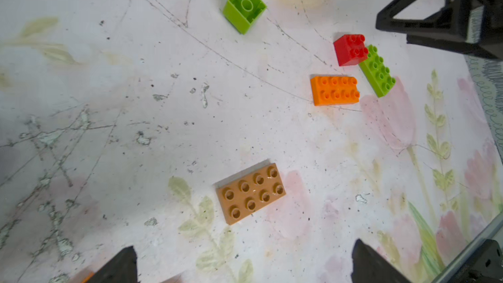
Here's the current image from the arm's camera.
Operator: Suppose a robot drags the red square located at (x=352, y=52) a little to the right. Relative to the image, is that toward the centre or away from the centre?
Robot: away from the centre
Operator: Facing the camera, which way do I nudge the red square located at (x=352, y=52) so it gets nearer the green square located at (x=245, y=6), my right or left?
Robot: right
